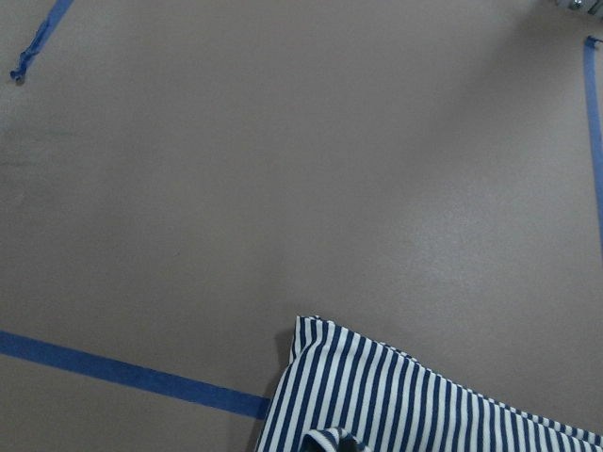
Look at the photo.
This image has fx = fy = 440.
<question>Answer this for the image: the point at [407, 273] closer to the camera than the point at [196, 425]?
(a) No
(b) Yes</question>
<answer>(a) No</answer>
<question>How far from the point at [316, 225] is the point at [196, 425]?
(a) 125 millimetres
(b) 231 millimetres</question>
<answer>(a) 125 millimetres</answer>
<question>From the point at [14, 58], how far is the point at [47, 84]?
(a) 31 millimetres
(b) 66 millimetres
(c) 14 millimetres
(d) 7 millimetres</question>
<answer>(a) 31 millimetres</answer>
